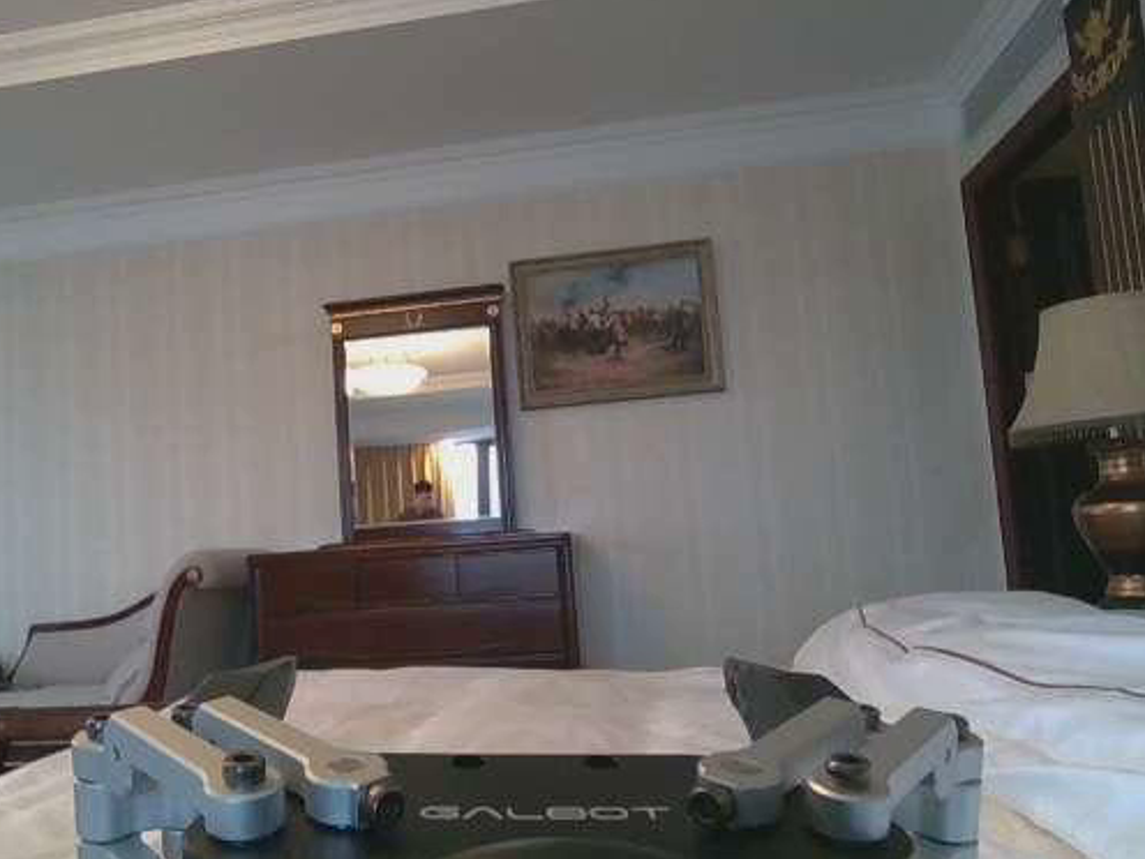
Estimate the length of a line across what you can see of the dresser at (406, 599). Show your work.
True span ≈ 110.2 cm
Endpoints: (255, 599), (573, 599)
Apparent span = 573 − 255 = 318 px
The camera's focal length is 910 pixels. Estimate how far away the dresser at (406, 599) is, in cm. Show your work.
Depth = focal length × true span / apparent span = 910 × 110.2 / 318 = 315.4 cm
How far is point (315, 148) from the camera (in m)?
3.501
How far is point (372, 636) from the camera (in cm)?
306.7
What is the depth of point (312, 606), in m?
3.110
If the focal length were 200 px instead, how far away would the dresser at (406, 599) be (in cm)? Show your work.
Depth = focal length × true span / apparent span = 200 × 110.2 / 318 = 69.3 cm
